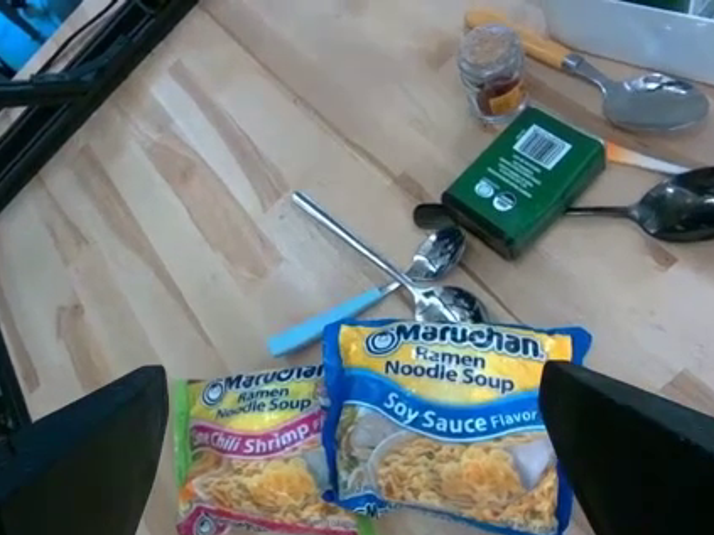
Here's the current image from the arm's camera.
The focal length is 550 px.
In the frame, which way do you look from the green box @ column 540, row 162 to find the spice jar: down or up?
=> up
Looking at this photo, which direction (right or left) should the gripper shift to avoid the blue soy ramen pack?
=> left
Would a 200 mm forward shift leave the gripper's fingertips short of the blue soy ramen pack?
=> nope
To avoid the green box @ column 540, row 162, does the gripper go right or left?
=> left
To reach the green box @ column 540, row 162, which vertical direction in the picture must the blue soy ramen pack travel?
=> up
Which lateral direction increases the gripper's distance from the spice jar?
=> left
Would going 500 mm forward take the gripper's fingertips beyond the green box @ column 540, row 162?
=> yep
